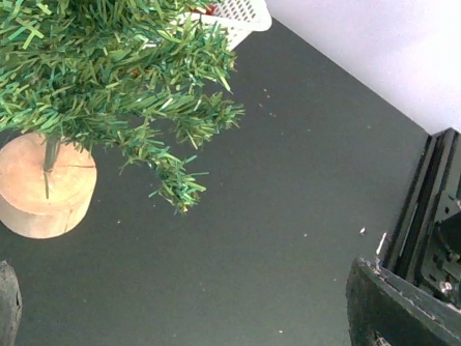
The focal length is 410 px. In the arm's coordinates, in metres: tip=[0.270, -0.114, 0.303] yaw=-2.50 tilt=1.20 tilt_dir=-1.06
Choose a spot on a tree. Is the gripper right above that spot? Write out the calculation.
Tree: at (49, 28)
Where the gripper would land: below the image
Gap right in the image ~ -0.061 m
Gap up in the image ~ 0.144 m
Image right, in the arm's axes = (cos(yaw), sin(yaw)) = (cos(-2.50), sin(-2.50)) = (-0.801, -0.598)
Image up, in the arm's axes = (-sin(yaw), cos(yaw)) = (0.598, -0.801)
Move = gap right * image right + gap up * image up = -0.061 * (-0.801, -0.598) + 0.144 * (0.598, -0.801) = (0.135, -0.079) m
Goal = tip + move = (0.270, -0.114) + (0.135, -0.079) = (0.405, -0.193) m
Distance to move = sqrt(0.135**2 + (-0.079)**2) = 0.156 m
Lined up (within 0.02 m)? 0.156 >= 0.02, so no
